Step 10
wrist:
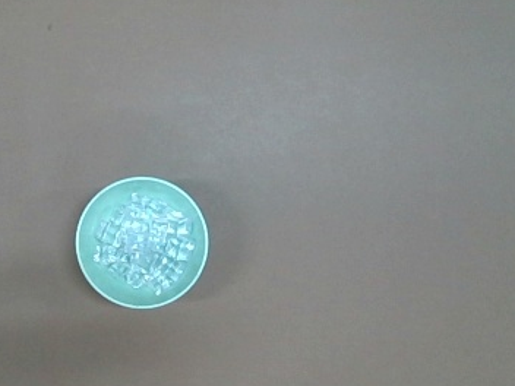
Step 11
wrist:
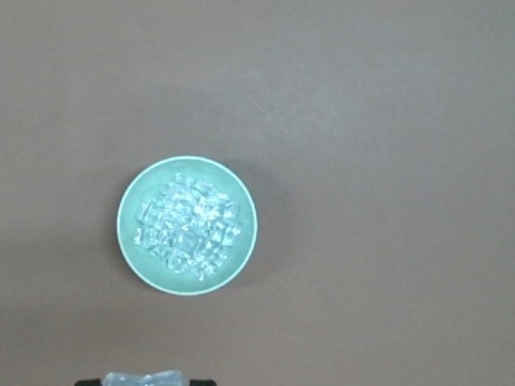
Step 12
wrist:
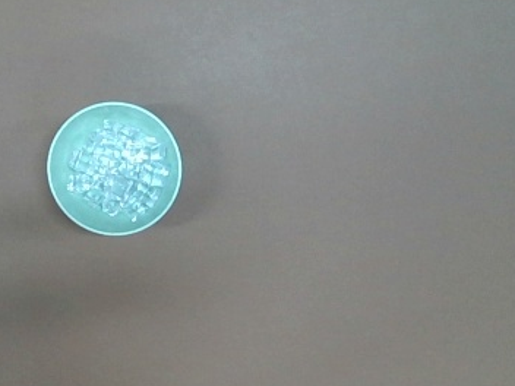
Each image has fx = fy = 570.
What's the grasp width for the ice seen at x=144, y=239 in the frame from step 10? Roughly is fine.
10 centimeters

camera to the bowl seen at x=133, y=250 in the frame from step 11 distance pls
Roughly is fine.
56 centimeters

